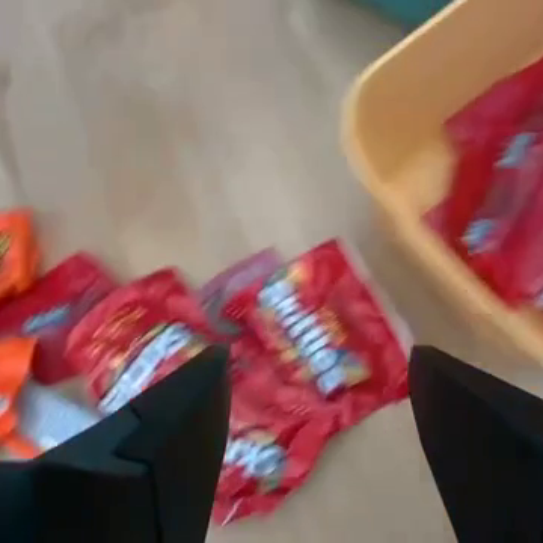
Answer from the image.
The distance separating the pale yellow-orange bin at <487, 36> from the fingertips is 18.2 centimetres.
Looking down the gripper's axis, the fingertips are behind the red packet at <142, 332> by 11.4 centimetres.
In this image, the red packet at <142, 332> sits on the gripper's left.
